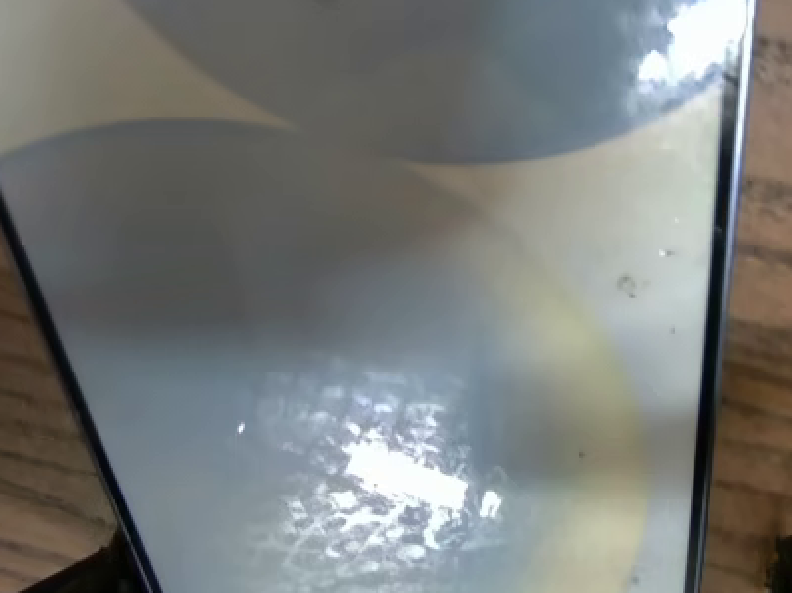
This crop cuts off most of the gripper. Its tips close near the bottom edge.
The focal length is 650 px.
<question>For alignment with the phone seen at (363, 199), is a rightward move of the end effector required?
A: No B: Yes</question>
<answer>A</answer>
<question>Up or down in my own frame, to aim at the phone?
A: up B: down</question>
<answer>A</answer>
